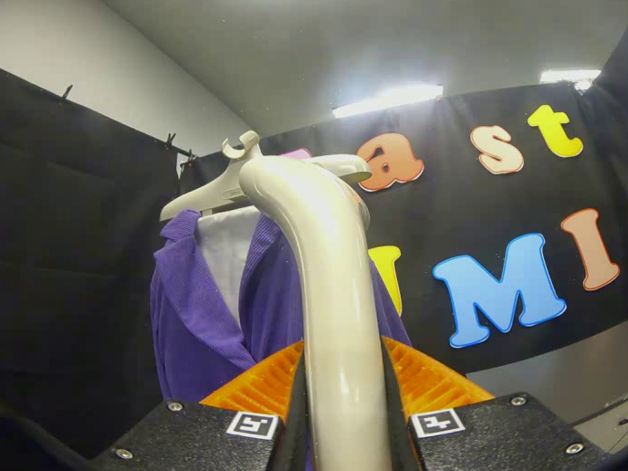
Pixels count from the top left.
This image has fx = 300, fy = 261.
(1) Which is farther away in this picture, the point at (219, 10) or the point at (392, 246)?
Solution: the point at (219, 10)
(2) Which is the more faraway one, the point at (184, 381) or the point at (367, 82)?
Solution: the point at (367, 82)
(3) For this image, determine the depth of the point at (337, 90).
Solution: 2.56 meters
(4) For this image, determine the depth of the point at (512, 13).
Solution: 1.33 meters
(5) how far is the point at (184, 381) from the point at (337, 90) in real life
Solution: 2.89 meters
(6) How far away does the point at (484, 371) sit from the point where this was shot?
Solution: 0.49 meters
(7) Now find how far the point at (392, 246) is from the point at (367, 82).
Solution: 2.31 meters
